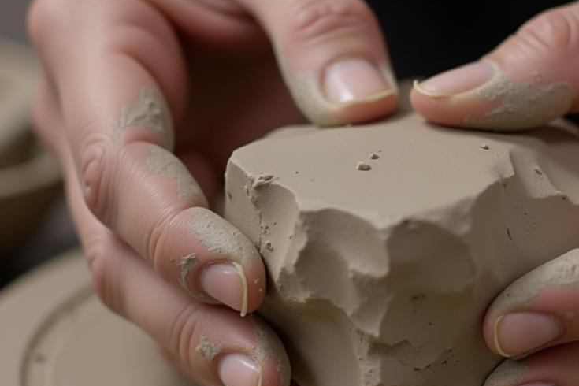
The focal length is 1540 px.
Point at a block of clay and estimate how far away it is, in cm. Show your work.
Pixel: (412, 261)
Opposite edges: (290, 355), (577, 132)
Span in the image = sqrt((577 - 290)**2 + (355 - 132)**2) = 363 px
Physical span ~ 8.3 cm
Distance from the camera = focal length * physical span / span in the image = 1540 * 8.3 / 363 = 35.2 cm
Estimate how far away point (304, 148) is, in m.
0.363
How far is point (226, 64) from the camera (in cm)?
47.8
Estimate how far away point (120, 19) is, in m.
0.415
